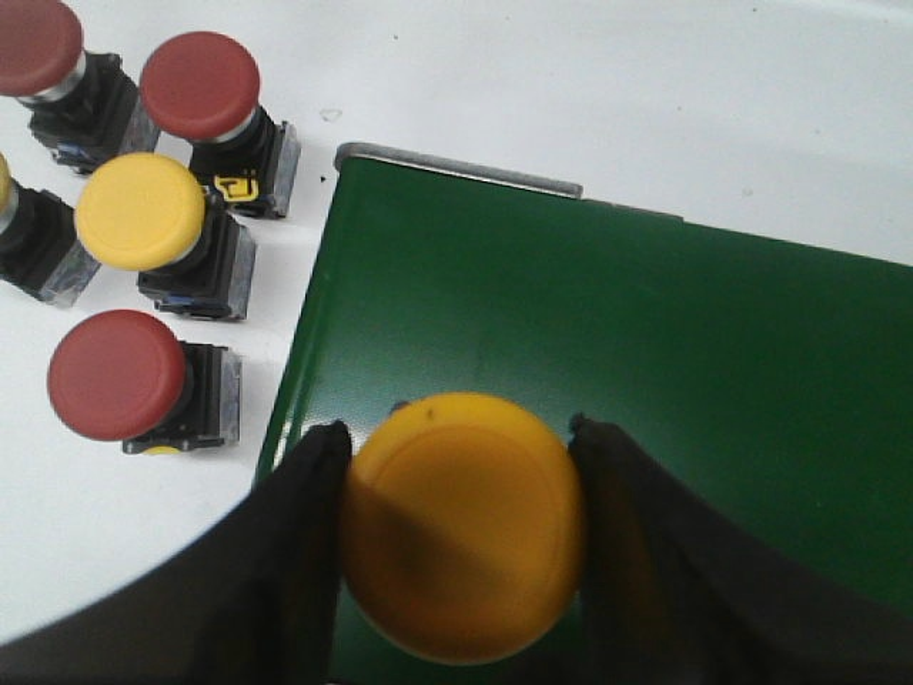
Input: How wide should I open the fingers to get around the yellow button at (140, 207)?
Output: Roughly 3.7 cm.
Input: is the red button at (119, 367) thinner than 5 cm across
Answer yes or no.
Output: Yes
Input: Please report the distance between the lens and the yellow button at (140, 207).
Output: 21.1 cm or so.
